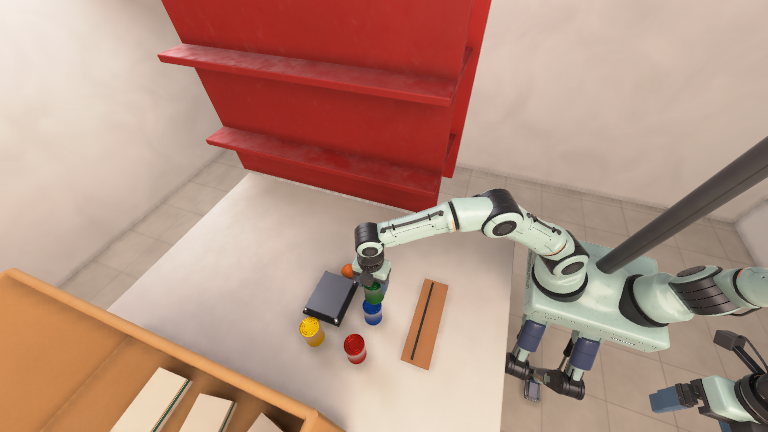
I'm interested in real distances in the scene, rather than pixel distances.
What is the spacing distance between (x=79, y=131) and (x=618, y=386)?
11.317ft

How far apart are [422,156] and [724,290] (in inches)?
34.18

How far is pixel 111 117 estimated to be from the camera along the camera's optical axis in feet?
6.29

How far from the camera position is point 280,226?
125.0 cm

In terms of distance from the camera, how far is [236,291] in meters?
1.05

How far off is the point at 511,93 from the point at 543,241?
1.72 meters

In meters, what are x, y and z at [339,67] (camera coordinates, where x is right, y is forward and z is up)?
(-0.141, 0.895, 0.471)

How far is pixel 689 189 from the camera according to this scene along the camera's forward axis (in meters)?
2.08

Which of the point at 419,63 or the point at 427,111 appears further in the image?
the point at 427,111

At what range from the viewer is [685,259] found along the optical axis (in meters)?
1.94

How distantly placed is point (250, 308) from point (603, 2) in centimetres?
231.1

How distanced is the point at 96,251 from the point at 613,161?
12.652ft

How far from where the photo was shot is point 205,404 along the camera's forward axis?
76.3 cm

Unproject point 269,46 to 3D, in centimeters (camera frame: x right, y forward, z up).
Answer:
(-38.7, 95.3, 57.3)

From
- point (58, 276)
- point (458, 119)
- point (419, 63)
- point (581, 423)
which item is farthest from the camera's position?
point (58, 276)

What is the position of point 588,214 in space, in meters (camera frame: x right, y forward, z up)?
(1.610, 2.220, 0.012)

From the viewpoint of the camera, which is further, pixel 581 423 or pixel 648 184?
pixel 648 184

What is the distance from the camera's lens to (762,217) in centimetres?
194.2

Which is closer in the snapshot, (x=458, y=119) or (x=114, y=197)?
(x=458, y=119)

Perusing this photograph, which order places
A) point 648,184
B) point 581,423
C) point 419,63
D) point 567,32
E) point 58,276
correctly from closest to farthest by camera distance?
1. point 419,63
2. point 581,423
3. point 567,32
4. point 58,276
5. point 648,184

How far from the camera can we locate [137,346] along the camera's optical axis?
2.966 feet

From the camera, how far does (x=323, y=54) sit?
0.91 metres

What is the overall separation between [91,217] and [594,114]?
3.55 m
